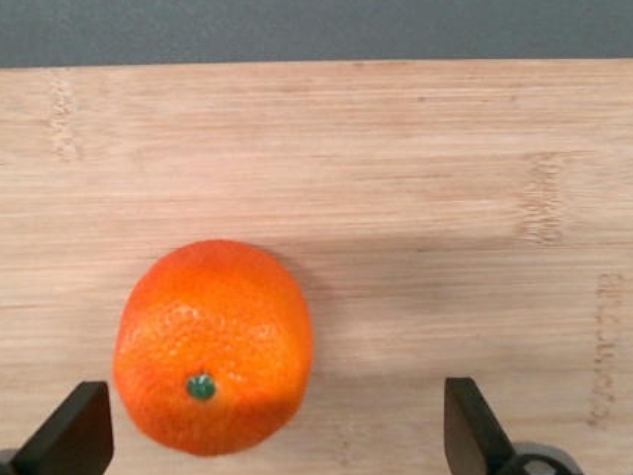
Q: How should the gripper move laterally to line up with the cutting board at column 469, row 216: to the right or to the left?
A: Right.
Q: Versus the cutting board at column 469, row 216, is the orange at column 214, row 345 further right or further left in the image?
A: Left.
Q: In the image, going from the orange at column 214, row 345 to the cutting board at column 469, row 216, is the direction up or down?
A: Up.
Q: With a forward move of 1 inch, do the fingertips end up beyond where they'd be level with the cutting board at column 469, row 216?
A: No.
